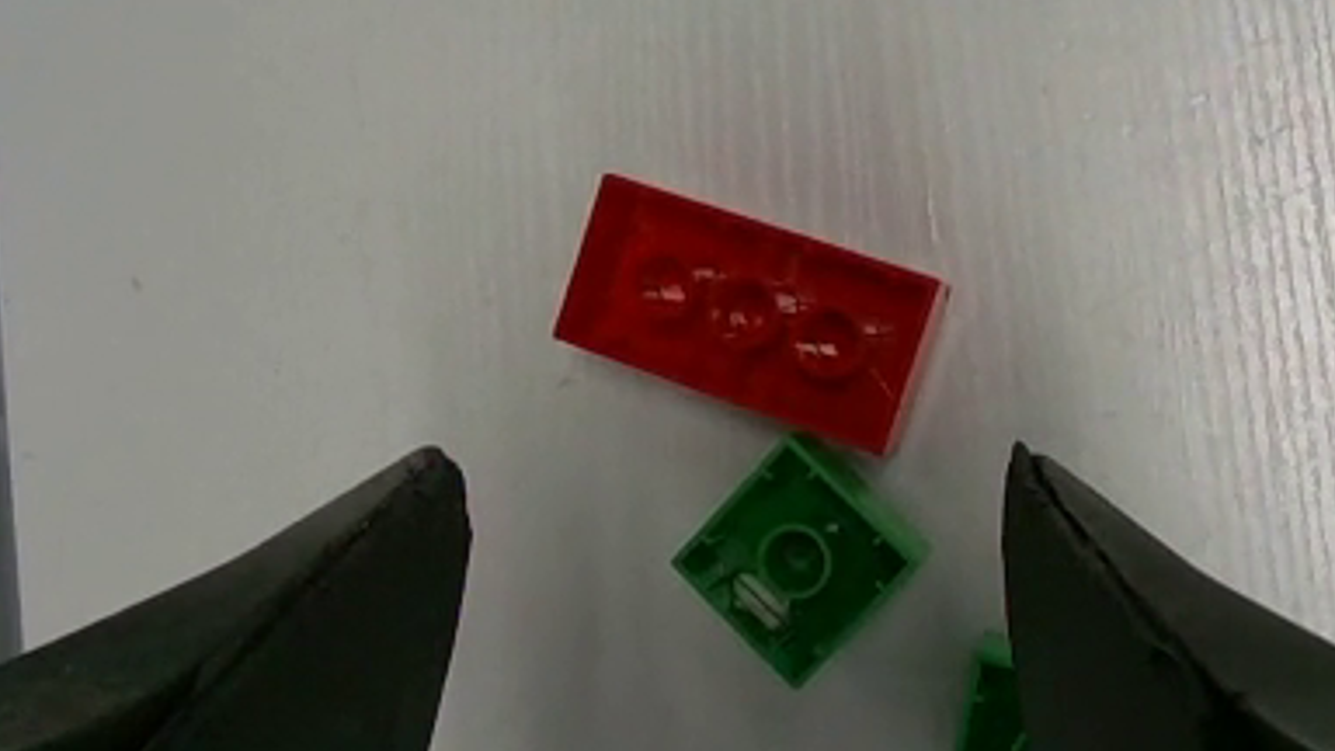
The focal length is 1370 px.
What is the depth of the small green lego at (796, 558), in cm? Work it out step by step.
Physical span ≈ 3.5 cm
Opposite edges: (731, 624), (867, 488)
Span in pixels = sqrt((867 - 731)^2 + (624 - 488)^2) = 192 px
Distance from the camera = focal length * physical span / span in pixels = 1370 * 3.5 / 192 = 25.0 cm
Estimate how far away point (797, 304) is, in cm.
23.9
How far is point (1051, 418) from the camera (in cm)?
24.8
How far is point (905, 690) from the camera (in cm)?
25.3
